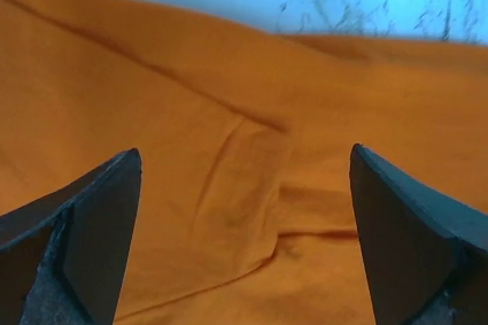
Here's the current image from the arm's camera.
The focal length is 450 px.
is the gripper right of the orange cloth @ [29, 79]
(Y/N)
Y
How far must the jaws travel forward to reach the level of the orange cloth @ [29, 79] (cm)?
3.8 centimeters.
